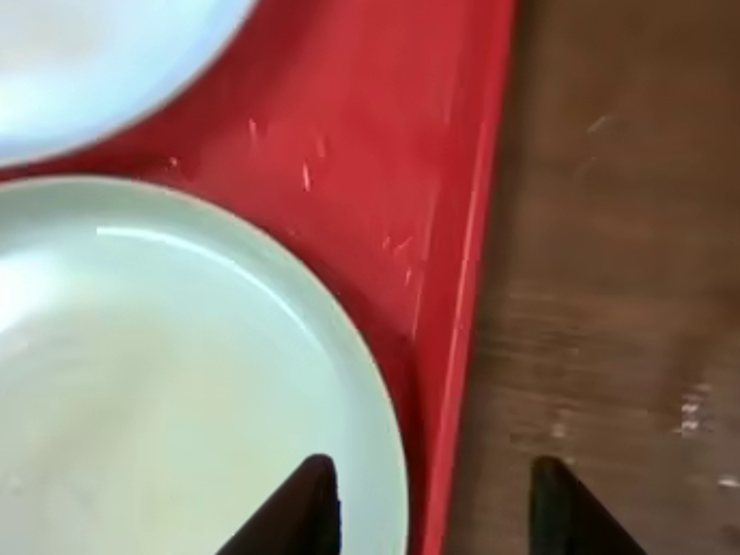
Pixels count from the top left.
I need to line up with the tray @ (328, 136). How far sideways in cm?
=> Left by 3.6cm
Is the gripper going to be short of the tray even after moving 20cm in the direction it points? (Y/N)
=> N
